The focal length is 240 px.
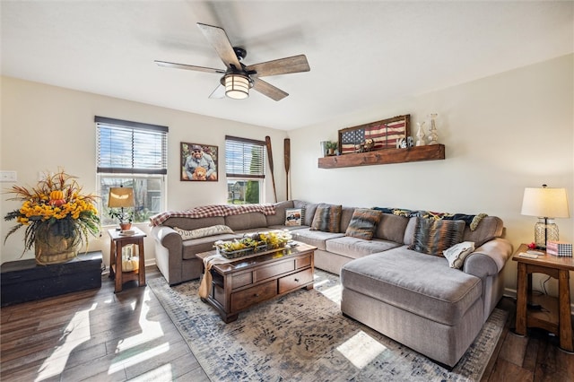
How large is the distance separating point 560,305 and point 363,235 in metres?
1.85

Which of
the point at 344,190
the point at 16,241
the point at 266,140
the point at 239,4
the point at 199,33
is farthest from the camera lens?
the point at 266,140

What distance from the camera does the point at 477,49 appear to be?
2.22 m

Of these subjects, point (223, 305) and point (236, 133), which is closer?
point (223, 305)

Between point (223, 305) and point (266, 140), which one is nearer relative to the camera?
point (223, 305)

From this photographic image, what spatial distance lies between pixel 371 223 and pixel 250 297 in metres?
1.99

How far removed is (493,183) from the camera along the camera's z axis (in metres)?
2.76

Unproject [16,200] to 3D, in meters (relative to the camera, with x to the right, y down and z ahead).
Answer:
(-3.23, 0.11, 2.87)

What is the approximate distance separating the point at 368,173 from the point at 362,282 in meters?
2.29

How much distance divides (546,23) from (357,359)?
2.94 meters

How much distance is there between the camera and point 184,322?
84.9 inches

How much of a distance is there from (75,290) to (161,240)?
3.48 feet

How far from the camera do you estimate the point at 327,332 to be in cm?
202

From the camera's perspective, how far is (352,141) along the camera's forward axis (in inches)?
164

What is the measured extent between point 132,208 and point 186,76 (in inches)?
85.4

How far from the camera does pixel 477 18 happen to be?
1807mm

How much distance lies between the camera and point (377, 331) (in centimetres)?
203

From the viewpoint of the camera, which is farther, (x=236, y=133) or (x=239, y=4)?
(x=236, y=133)

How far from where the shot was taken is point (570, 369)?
5.28 feet

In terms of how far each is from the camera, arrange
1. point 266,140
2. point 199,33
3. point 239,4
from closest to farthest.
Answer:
point 239,4
point 199,33
point 266,140

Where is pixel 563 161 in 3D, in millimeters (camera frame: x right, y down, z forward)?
(2715, -286, 2357)

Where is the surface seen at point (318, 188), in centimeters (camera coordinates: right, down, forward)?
(64, -5, 484)

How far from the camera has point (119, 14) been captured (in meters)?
1.77
